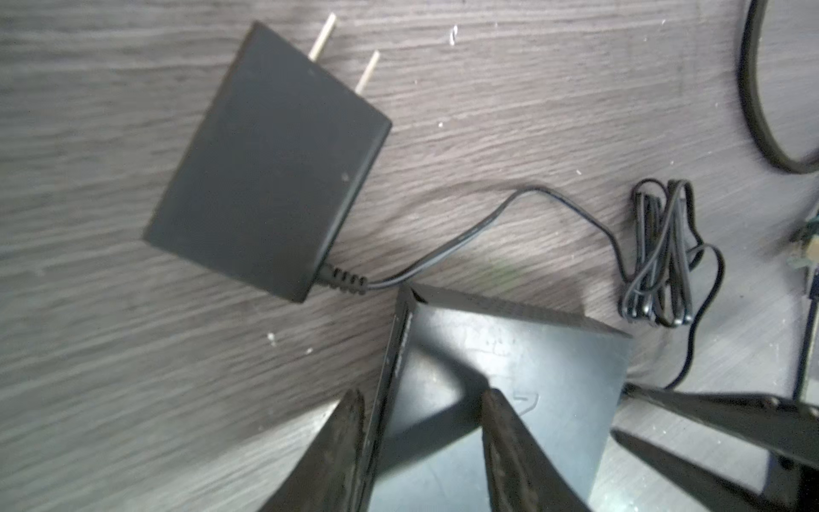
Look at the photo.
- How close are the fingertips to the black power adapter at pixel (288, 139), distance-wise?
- 84 millimetres.
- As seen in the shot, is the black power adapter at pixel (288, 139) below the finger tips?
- No.
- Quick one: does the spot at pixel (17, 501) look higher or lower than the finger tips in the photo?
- Lower.
